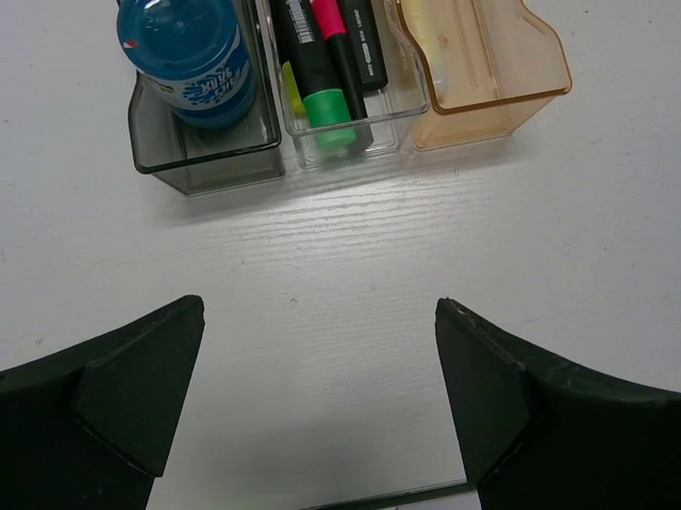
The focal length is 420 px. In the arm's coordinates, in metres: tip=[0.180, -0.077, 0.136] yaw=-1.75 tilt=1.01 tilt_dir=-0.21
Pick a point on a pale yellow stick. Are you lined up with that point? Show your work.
Pale yellow stick: at (426, 21)
Going straight down, the gripper lands at: (316, 309)
Offset right in the image ≈ 0.076 m
Offset up in the image ≈ 0.205 m
Image right, in the arm's axes = (cos(yaw), sin(yaw)) = (cos(-1.75), sin(-1.75)) = (-0.178, -0.984)
Image up, in the arm's axes = (-sin(yaw), cos(yaw)) = (0.984, -0.178)
Move = offset right × image right + offset up × image up = 0.076 × (-0.178, -0.984) + 0.205 × (0.984, -0.178) = (0.188, -0.111) m
New position = tip + move = (0.180, -0.077) + (0.188, -0.111) = (0.368, -0.188) m
Distance to move = √(0.188² + (-0.111)²) = 0.218 m
Lined up (within 0.02 m)? 0.218 ≥ 0.02, so no
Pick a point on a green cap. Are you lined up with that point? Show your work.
Green cap: at (332, 112)
Going straight down, the gripper lands at: (316, 309)
Offset right in the image ≈ 0.008 m
Offset up in the image ≈ 0.121 m
Image right, in the arm's axes = (cos(yaw), sin(yaw)) = (cos(-1.75), sin(-1.75)) = (-0.178, -0.984)
Image up, in the arm's axes = (-sin(yaw), cos(yaw)) = (0.984, -0.178)
Move = offset right × image right + offset up × image up = 0.008 × (-0.178, -0.984) + 0.121 × (0.984, -0.178) = (0.118, -0.029) m
New position = tip + move = (0.180, -0.077) + (0.118, -0.029) = (0.298, -0.106) m
Distance to move = √(0.118² + (-0.029)²) = 0.122 m
Lined up (within 0.02 m)? 0.122 ≥ 0.02, so no
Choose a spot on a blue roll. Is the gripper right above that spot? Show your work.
Blue roll: at (189, 54)
Going straight down, the gripper lands at: (316, 309)
Offset right in the image ≈ -0.069 m
Offset up in the image ≈ 0.134 m
Image right, in the arm's axes = (cos(yaw), sin(yaw)) = (cos(-1.75), sin(-1.75)) = (-0.178, -0.984)
Image up, in the arm's axes = (-sin(yaw), cos(yaw)) = (0.984, -0.178)
Move = offset right × image right + offset up × image up = -0.069 × (-0.178, -0.984) + 0.134 × (0.984, -0.178) = (0.144, 0.044) m
New position = tip + move = (0.180, -0.077) + (0.144, 0.044) = (0.324, -0.033) m
Distance to move = √(0.144² + 0.044²) = 0.151 m
Lined up (within 0.02 m)? 0.151 ≥ 0.02, so no
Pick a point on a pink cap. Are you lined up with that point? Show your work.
Pink cap: at (331, 21)
Going straight down, the gripper lands at: (316, 309)
Offset right in the image ≈ 0.008 m
Offset up in the image ≈ 0.186 m
Image right, in the arm's axes = (cos(yaw), sin(yaw)) = (cos(-1.75), sin(-1.75)) = (-0.178, -0.984)
Image up, in the arm's axes = (-sin(yaw), cos(yaw)) = (0.984, -0.178)
Move = offset right × image right + offset up × image up = 0.008 × (-0.178, -0.984) + 0.186 × (0.984, -0.178) = (0.182, -0.041) m
New position = tip + move = (0.180, -0.077) + (0.182, -0.041) = (0.362, -0.118) m
Distance to move = √(0.182² + (-0.041)²) = 0.187 m
Lined up (within 0.02 m)? 0.187 ≥ 0.02, so no
